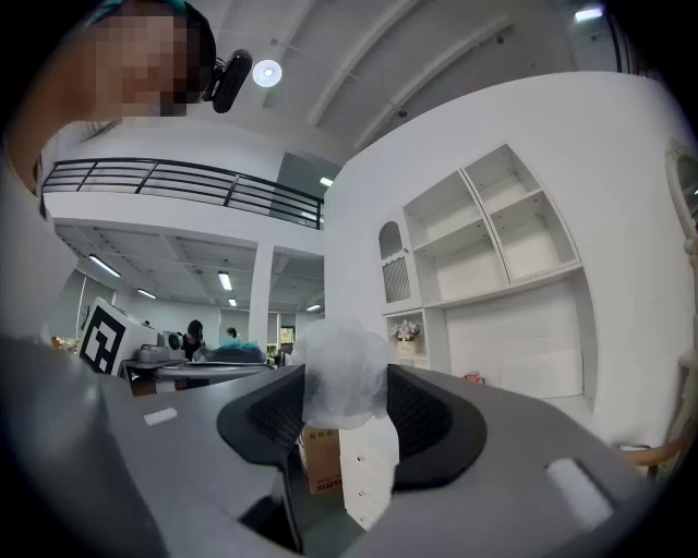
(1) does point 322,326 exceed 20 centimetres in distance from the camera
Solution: no
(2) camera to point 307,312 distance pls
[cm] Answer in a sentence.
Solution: From the lens, point 307,312 is about 690.5 centimetres away.
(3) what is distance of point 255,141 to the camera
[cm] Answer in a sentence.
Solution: Point 255,141 appears at a camera distance of 261.6 centimetres.
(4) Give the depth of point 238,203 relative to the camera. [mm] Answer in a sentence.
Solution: The estimated depth of point 238,203 from the camera is 2187 millimetres.
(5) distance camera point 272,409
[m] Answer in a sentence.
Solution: From the viewpoint of this photo, point 272,409 is 0.063 metres away.
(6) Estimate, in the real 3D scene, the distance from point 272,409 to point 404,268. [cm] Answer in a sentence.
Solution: From point 272,409 to point 404,268 it is 92.0 centimetres.
